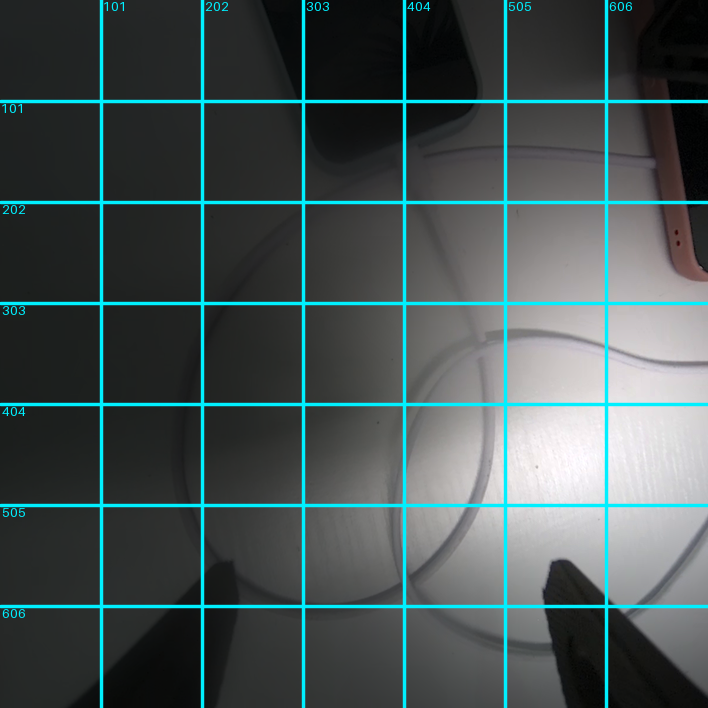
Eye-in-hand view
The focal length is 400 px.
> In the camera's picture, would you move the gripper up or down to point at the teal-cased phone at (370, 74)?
Up.
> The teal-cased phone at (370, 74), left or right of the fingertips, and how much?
Left 0.7 cm.
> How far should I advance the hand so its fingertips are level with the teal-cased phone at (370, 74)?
Approx. 12.1 cm.
